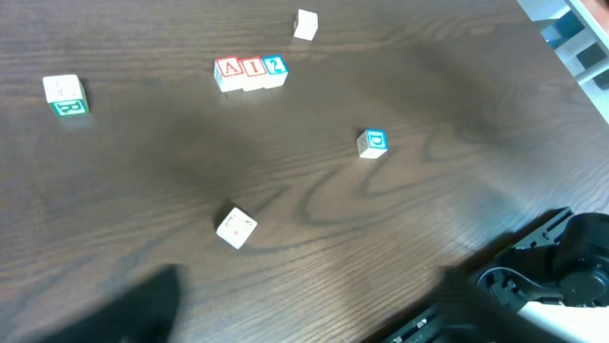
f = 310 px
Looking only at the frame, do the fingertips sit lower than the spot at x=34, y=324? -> no
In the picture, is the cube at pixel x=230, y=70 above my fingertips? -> yes
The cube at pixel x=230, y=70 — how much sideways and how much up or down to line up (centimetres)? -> 9.8 cm to the left / 1.5 cm up
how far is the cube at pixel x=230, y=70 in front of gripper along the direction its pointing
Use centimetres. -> approximately 34.0 cm
